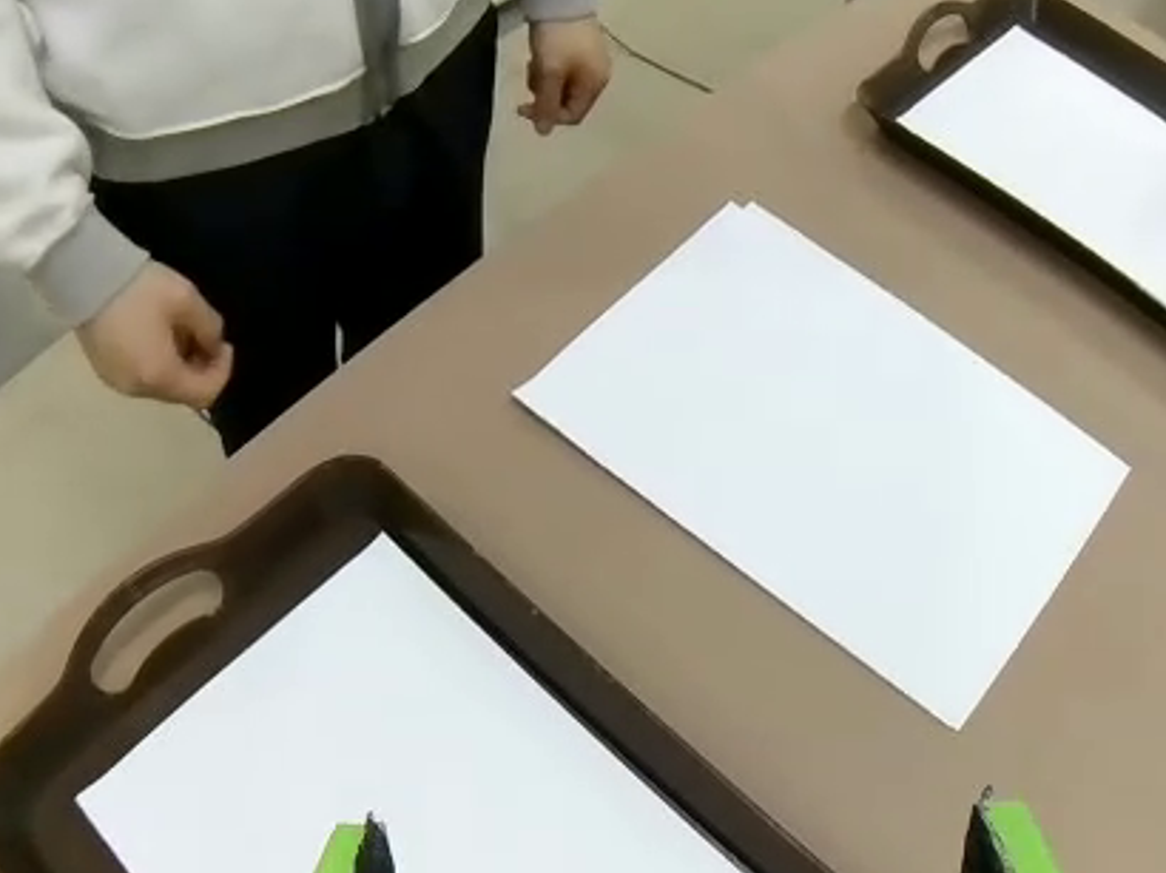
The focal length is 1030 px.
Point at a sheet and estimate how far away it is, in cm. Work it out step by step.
Position in the image: (828, 439)
Edge pixels: (629, 293), (1046, 601)
Apparent span = √((1046 - 629)² + (601 - 293)²) = 518 px
Real span ≈ 30.1 cm
Distance = focal length · real span / apparent span = 1030 · 30.1 / 518 = 59.9 cm
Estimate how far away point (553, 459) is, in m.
0.554
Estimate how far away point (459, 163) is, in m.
0.795
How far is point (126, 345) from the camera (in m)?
0.561
